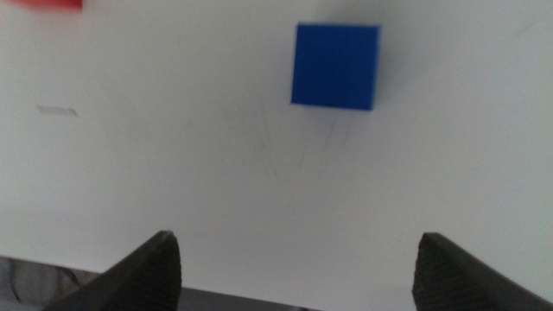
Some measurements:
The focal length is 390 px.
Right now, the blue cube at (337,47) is 16 centimeters from the gripper tips.
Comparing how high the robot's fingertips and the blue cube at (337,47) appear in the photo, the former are lower.
